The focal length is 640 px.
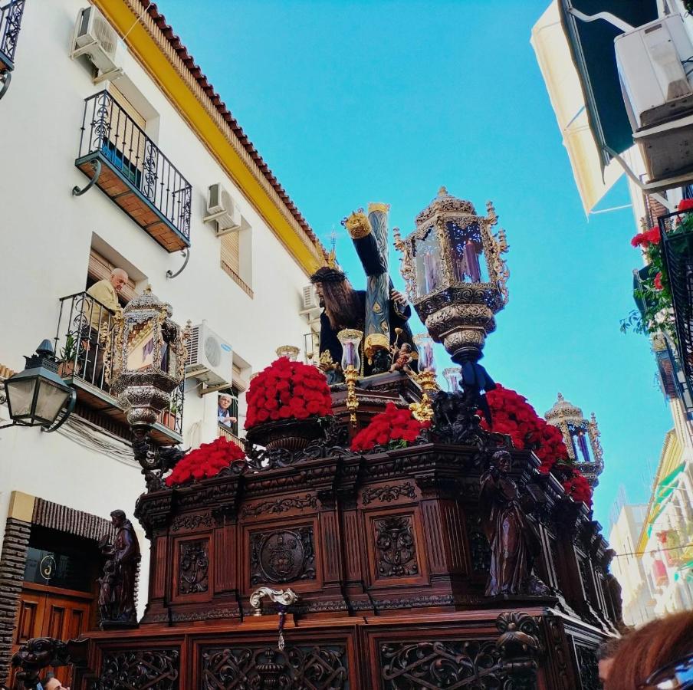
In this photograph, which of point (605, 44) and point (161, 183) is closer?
point (605, 44)

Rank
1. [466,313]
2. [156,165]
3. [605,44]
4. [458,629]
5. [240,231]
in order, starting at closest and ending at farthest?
[458,629] → [466,313] → [605,44] → [156,165] → [240,231]

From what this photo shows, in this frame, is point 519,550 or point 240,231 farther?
point 240,231

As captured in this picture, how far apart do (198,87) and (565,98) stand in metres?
7.44

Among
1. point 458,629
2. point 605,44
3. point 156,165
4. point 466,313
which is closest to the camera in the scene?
point 458,629

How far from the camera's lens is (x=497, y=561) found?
10.7 ft

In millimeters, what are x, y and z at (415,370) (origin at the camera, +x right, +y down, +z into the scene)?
(664, 246, 6148)

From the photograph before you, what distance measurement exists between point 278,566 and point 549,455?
86.8 inches

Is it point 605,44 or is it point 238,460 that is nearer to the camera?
point 238,460

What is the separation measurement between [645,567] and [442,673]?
33146mm

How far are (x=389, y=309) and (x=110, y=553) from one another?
11.1 feet

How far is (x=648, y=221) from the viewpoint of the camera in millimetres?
11398

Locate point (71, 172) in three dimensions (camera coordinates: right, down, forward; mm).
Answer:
(-3826, -2407, 8938)

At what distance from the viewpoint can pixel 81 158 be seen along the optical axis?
8.89 metres

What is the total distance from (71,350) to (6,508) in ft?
6.47

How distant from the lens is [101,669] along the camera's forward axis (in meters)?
3.76

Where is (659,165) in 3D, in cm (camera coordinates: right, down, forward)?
(200, -114, 410)

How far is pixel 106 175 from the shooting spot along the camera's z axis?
917 cm

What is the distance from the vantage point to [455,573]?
3312mm

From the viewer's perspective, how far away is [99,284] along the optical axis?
8641 mm

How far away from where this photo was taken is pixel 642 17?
826 cm

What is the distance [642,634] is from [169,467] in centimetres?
416

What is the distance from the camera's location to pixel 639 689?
0.82 meters
